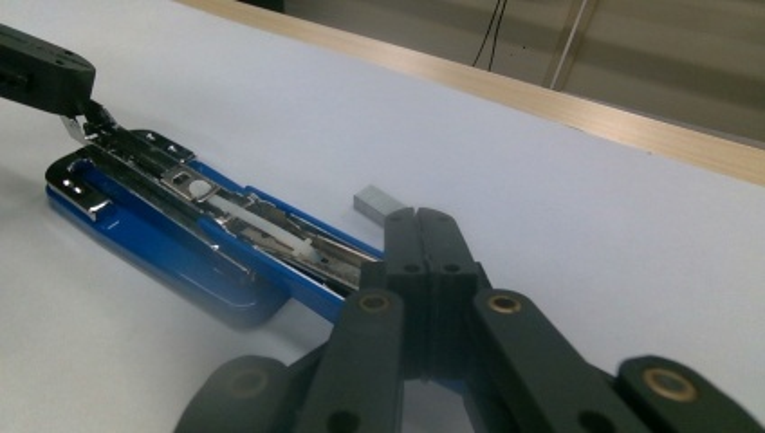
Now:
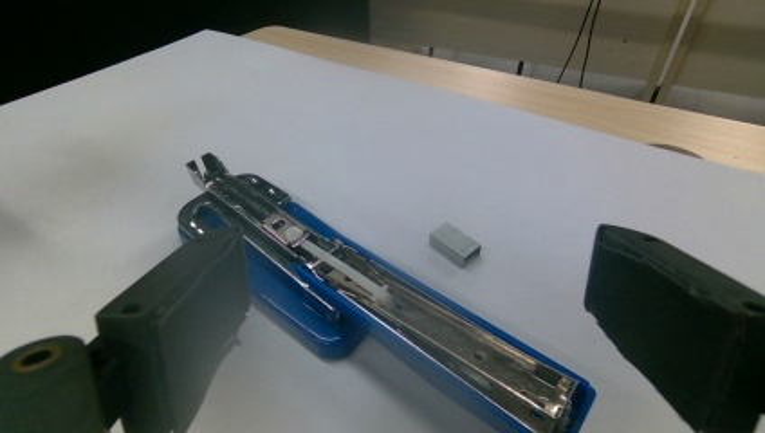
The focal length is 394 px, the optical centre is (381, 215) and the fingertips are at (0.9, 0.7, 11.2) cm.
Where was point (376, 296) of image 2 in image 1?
[297, 251]
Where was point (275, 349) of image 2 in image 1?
[177, 322]
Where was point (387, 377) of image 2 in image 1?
[310, 343]
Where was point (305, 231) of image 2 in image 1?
[214, 186]
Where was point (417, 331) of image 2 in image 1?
[346, 282]
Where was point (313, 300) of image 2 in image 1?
[224, 263]
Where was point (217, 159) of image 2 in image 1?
[103, 110]
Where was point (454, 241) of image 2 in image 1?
[379, 203]
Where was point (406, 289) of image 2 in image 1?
[333, 242]
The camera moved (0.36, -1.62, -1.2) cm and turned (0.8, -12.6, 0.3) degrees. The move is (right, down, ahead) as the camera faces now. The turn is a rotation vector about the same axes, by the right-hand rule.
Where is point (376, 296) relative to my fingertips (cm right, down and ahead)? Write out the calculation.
Same point in image 1: (297, 251)
Lens distortion: small
Corrected for the turn = (297, 251) rotated by (-0.8, 12.6, -0.3) degrees = (385, 256)
Shift in y = 256 - 296 = -40 px
Pixels from centre = 256 - 215 = 41 px
Depth = (focal length * move down - pixels from centre * move ahead) / shift = (394 * (-1.62) - 41 * (-1.2)) / (-40) = (-638.28 - (-49.2)) / (-40) = -589.08 / (-40) = 14.7 cm
Right of the camera = (x - centre x) * depth / focal length = (376 - 381) * 14.7 / 394 = -0.2 cm
Down from the camera = (y - centre y) * depth / focal length = (296 - 215) * 14.7 / 394 = 3.0 cm
Offset = (right, down, depth) - fingertips = (-0.2, 3.0, 14.7) - (0.9, 0.7, 11.2) = (-1.1, 2.3, 3.5) cm
If I closed now, would that point be between the fingertips? no
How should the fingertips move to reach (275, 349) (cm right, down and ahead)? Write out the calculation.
Same point in image 1: (177, 322)
Lens distortion: small
Corrected for the turn = (177, 322) rotated by (-0.8, 12.6, -0.3) degrees = (277, 320)
Shift in y = 320 - 349 = -29 px
Pixels from centre = 320 - 215 = 105 px
Depth = (focal length * move down - pixels from centre * move ahead) / shift = (394 * (-1.62) - 105 * (-1.2)) / (-29) = (-638.28 - (-126)) / (-29) = -512.28 / (-29) = 17.7 cm
Right of the camera = (x - centre x) * depth / focal length = (275 - 381) * 17.7 / 394 = -4.8 cm
Down from the camera = (y - centre y) * depth / focal length = (349 - 215) * 17.7 / 394 = 6.0 cm
Offset = (right, down, depth) - fingertips = (-4.8, 6.0, 17.7) - (0.9, 0.7, 11.2) = (-5.7, 5.3, 6.5) cm
If I closed now, would that point be between the fingertips? no
